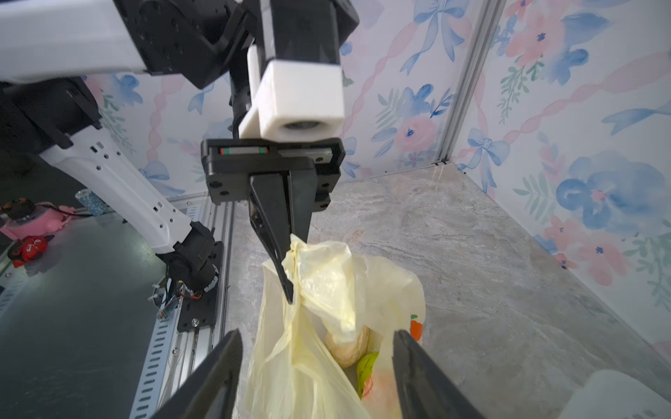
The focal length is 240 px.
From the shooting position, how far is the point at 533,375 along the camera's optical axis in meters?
0.379

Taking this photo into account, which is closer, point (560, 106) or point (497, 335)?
point (497, 335)

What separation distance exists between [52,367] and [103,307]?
0.345 ft

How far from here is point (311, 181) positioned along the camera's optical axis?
160 mm

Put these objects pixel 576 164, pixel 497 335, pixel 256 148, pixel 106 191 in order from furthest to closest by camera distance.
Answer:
1. pixel 576 164
2. pixel 497 335
3. pixel 106 191
4. pixel 256 148

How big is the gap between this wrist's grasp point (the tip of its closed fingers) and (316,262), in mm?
42

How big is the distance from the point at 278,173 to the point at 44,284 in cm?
73.0

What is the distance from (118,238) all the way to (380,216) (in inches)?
27.34

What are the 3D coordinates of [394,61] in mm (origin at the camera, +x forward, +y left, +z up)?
(606, -190, 357)

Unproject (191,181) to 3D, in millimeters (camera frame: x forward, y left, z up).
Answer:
(705, 387, 79)

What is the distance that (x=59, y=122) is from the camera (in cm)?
28.0

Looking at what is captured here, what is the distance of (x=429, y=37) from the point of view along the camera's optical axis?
58.7 centimetres

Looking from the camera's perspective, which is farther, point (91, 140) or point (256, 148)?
point (91, 140)

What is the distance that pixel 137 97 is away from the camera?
0.540 m

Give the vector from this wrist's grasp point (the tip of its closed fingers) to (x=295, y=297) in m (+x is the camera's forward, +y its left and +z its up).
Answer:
(0.046, 0.016, 0.001)

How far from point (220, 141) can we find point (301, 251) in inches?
3.37

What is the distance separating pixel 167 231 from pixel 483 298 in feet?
1.965

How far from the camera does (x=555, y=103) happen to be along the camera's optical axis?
0.488 meters

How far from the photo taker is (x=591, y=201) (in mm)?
458

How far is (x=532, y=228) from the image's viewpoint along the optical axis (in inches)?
22.59

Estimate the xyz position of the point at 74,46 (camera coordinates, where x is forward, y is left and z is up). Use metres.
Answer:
(0.205, 0.216, 0.134)

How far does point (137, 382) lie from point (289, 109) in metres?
0.528

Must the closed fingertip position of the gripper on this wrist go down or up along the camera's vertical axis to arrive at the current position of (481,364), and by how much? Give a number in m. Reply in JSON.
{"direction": "down", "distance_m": 0.191}

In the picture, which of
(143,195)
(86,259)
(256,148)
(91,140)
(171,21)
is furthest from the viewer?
(86,259)

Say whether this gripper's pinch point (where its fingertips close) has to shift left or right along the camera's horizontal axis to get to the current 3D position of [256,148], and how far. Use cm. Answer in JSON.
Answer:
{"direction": "left", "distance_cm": 4.4}

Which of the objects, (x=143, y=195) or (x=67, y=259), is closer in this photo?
(x=143, y=195)

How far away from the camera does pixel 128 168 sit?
1.137 feet
